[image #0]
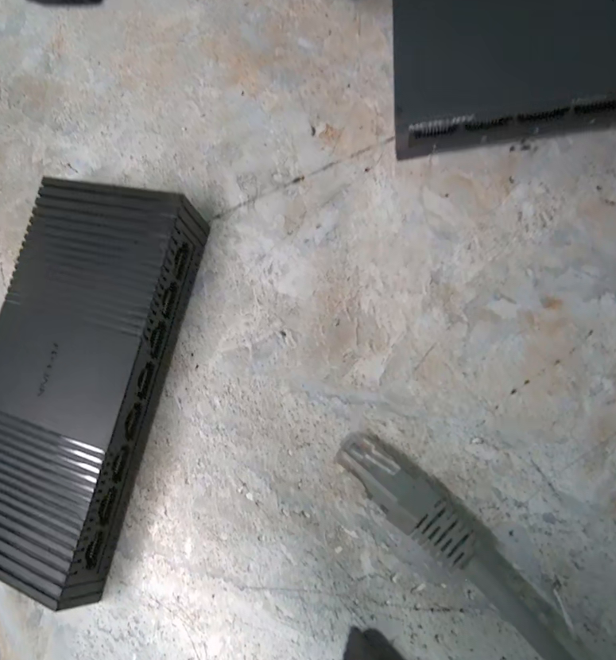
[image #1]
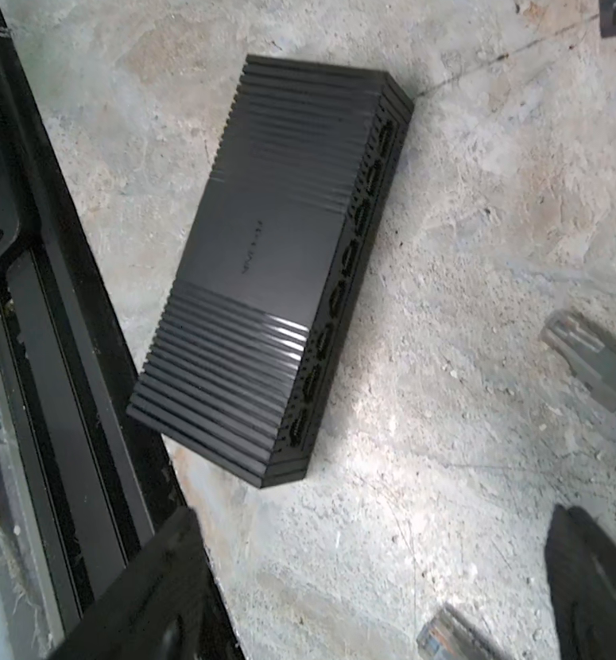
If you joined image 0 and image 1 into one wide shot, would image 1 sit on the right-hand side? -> No
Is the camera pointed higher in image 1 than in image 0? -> No
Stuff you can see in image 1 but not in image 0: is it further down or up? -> Down
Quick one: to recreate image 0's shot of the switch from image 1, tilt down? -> No
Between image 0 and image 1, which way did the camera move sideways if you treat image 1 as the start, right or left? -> Right
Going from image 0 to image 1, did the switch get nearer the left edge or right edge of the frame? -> Right edge
